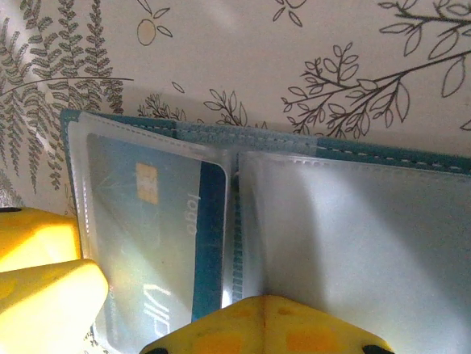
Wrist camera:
Q: From the jaws, how far left or right is the blue credit card in mm? Digits only. Positive means left.
A: +31
Q: Tell me the along-axis distance from the gripper's tips to the blue credit card. Give it in mm. Digits only.
A: 10
